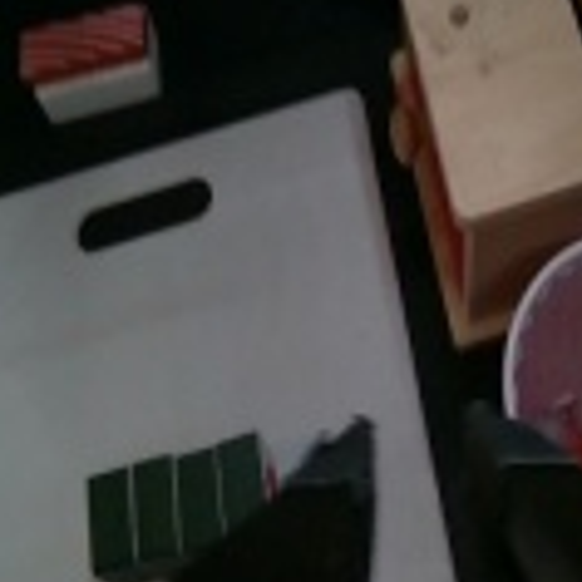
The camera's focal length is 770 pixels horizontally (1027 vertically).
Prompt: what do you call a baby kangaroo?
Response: a baby kangaroo is called a joey.

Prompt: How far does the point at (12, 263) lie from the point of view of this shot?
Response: 18.5 inches

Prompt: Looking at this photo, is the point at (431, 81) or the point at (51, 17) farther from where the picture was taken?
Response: The point at (51, 17)

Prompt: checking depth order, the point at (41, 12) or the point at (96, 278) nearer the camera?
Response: The point at (96, 278)

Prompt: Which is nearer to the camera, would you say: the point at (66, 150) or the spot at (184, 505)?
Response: The spot at (184, 505)

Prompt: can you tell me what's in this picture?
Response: a dark gripper is over a white board with a row of dark green blocks on it, with a red and white block, a wooden box and part of a round pinkish item with a white rim around it on a black surface.

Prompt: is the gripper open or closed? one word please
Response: open

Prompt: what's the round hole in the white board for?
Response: the hole in the white board is actually a long slot with rounded ends, and it looks like a handle.

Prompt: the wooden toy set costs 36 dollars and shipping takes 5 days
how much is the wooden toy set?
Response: the wooden toy set costs 36 dollars.

